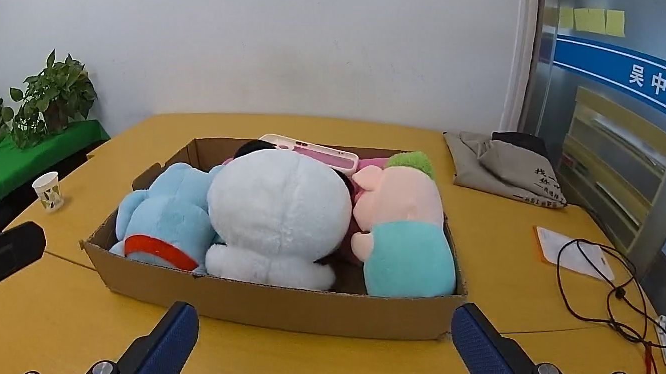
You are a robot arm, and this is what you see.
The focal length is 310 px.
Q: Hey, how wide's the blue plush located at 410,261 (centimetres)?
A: ~8.8 cm
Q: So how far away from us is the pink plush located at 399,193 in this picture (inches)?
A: ~12.4 in
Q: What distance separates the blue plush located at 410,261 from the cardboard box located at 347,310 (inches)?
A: ~3.0 in
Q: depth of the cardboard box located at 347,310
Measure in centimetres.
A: ~28.5 cm
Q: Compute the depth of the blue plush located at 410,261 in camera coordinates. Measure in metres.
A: ~0.285 m
